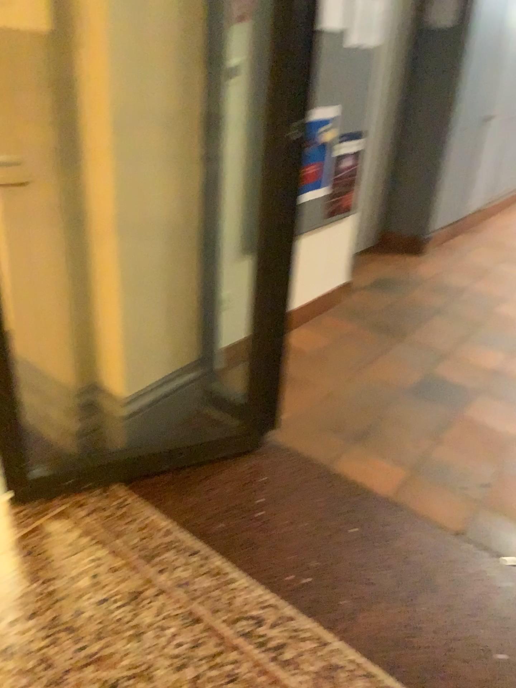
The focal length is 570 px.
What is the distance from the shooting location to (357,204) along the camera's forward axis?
11.2 feet

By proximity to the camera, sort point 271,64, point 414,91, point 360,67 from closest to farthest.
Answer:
point 271,64 → point 360,67 → point 414,91

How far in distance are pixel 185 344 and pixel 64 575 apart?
0.97 metres

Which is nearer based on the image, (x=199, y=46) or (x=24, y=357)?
(x=199, y=46)

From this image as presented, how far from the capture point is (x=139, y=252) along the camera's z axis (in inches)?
74.9

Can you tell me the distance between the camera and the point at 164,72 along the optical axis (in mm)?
1738

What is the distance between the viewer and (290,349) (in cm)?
292

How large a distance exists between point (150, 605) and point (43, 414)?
2.25ft

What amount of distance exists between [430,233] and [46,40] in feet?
11.5

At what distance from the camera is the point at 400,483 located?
208 cm

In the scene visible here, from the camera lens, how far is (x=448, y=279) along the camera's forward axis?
400 cm

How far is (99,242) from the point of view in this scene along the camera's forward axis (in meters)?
1.84

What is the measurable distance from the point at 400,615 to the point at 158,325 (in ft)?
4.03

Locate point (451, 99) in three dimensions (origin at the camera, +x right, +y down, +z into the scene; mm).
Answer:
(1359, -1656, 4004)

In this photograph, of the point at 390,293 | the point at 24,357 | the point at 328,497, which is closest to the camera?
the point at 328,497

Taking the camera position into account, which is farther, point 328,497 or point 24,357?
point 24,357

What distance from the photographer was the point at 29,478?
1.82 metres

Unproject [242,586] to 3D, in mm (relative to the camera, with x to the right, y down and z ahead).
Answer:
(-43, 719, 1652)

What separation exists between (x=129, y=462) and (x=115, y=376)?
0.31 metres

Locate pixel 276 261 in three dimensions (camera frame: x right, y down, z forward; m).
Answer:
(0.07, -0.25, 1.88)

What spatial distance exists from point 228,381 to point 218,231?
837mm

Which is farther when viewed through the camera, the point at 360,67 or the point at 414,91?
the point at 414,91

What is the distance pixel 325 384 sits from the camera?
2652 millimetres
